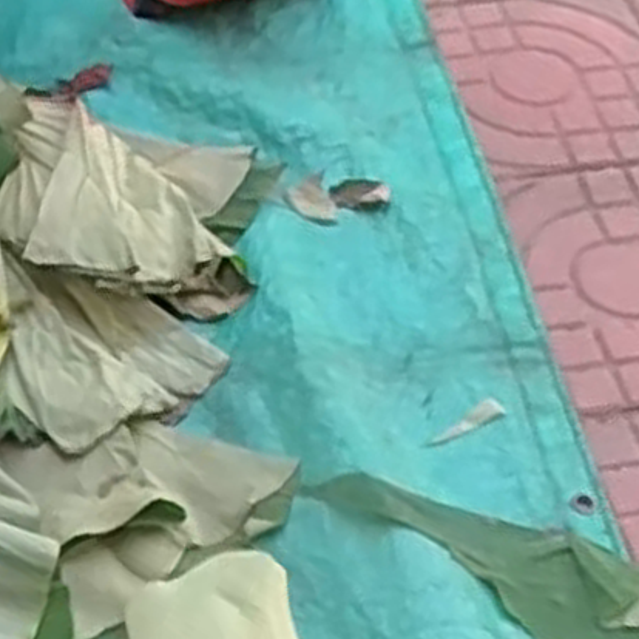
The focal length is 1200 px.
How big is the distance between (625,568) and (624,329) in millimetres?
264

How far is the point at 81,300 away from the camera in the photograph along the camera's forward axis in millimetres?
1070

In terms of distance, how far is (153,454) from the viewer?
1.01 metres

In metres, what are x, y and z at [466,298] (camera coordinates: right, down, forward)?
(0.137, -0.018, 1.142)

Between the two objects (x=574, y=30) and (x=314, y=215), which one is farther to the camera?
(x=574, y=30)

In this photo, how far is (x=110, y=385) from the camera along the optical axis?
1021 millimetres

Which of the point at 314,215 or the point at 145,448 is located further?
the point at 314,215

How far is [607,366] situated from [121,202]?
1.553 ft

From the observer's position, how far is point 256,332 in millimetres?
1090

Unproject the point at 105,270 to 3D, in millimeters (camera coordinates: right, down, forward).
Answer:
(-190, -43, 1064)

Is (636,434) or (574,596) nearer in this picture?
(574,596)

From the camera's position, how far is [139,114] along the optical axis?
50.37 inches

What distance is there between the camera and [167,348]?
108.3cm

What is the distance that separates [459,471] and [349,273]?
23.9 cm

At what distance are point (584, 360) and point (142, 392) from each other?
399 millimetres

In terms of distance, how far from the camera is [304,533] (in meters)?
0.95

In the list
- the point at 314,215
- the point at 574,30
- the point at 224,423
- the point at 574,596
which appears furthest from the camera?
the point at 574,30

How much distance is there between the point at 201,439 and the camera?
1.03 m

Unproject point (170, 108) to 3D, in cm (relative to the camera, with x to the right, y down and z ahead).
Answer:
(-15.9, -22.3, 129.0)

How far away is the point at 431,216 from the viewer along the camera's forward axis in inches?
47.46

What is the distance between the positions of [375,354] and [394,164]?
0.814ft

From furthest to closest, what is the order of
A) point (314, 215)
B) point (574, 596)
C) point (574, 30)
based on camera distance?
point (574, 30) > point (314, 215) > point (574, 596)

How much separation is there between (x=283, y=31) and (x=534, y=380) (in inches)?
20.97
